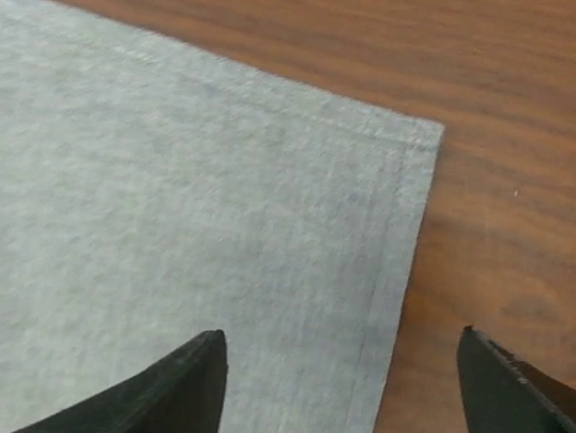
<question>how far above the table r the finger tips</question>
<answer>~5.0 cm</answer>
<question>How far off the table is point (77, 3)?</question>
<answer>~0.0 cm</answer>
